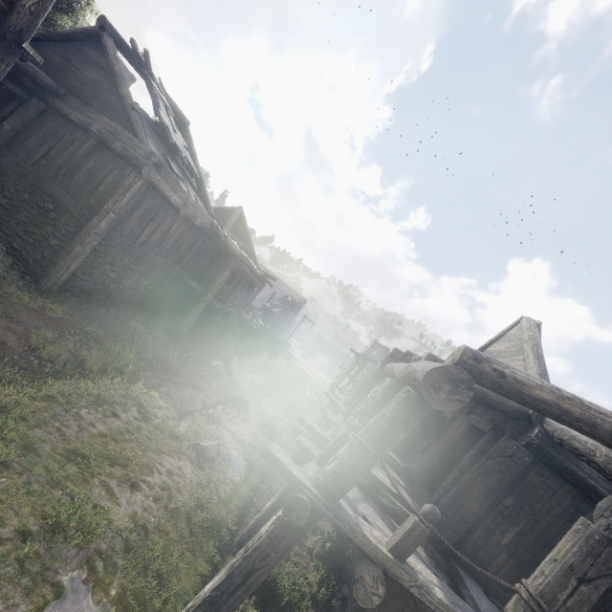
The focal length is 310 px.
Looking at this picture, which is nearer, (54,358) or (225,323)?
(54,358)

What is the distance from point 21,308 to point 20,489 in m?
5.76

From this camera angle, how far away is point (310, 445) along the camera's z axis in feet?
18.4

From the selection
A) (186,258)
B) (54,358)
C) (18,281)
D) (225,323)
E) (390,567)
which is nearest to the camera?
(390,567)

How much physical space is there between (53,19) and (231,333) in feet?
61.8

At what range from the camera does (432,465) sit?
743cm

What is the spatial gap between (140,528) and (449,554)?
5.05 m

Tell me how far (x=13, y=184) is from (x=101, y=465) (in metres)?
10.3

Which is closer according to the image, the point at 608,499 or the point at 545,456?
the point at 608,499

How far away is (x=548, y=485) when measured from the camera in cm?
521

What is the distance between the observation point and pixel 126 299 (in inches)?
513

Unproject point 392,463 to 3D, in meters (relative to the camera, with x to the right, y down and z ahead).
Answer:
(2.16, 3.92, 7.63)

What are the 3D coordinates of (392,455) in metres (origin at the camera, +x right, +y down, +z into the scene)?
(2.22, 3.84, 7.86)

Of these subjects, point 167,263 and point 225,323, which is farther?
point 225,323

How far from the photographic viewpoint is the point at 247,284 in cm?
2353

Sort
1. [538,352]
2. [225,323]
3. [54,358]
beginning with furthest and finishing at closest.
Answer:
[225,323], [538,352], [54,358]

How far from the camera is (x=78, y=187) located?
390 inches

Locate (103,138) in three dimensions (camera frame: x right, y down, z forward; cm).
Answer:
(-671, -557, 1015)

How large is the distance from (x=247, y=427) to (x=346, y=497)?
679 centimetres

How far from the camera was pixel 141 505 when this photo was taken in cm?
516

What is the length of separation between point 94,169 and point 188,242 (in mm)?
4809

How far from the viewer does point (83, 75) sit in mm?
10898

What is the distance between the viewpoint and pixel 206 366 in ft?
42.4
